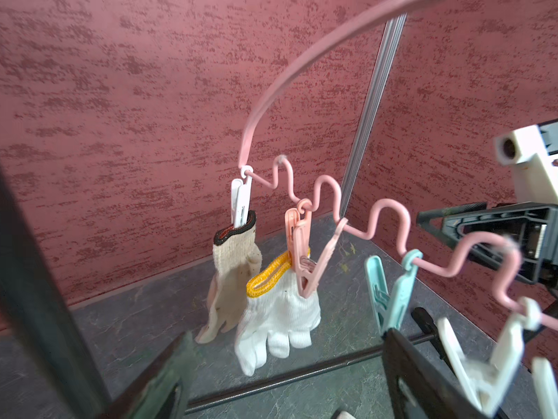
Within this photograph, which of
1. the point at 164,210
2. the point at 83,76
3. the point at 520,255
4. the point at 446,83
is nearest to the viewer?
the point at 520,255

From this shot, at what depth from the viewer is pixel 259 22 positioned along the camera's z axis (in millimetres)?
447

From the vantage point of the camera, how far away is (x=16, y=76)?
1.060ft

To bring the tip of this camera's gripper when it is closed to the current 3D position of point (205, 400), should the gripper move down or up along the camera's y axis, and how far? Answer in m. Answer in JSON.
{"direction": "down", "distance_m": 0.249}

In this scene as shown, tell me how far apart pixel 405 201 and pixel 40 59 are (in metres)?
0.85

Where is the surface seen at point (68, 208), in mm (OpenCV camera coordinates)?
(-376, -2, 436)

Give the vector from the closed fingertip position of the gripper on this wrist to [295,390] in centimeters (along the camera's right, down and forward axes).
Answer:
(2.8, 26.6, 34.4)

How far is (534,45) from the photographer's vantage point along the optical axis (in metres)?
0.44

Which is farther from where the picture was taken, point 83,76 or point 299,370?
point 299,370

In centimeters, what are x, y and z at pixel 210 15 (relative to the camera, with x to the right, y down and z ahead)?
(-11.4, -30.7, 40.0)

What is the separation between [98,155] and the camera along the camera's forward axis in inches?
16.42

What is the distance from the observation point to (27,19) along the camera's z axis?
302mm

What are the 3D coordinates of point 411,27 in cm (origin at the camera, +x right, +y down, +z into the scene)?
(35.6, -45.9, 61.4)

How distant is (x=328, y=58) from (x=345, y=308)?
58.7cm

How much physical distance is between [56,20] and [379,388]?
29.71 inches

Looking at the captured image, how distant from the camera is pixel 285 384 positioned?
0.44m

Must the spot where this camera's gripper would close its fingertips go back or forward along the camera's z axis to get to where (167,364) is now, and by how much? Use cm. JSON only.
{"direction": "back", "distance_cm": 1.9}

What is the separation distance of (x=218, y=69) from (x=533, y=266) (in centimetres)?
51.1

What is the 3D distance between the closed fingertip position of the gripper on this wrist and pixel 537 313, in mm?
174

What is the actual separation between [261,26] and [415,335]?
0.71 m

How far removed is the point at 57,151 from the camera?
0.39 metres

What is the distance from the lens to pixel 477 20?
1.645ft

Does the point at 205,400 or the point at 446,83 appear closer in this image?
the point at 205,400

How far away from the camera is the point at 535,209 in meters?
0.19

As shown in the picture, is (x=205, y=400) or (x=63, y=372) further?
(x=205, y=400)

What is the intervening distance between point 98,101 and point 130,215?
0.21 meters

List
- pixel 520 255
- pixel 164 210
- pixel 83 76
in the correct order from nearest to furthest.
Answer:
pixel 520 255 → pixel 83 76 → pixel 164 210
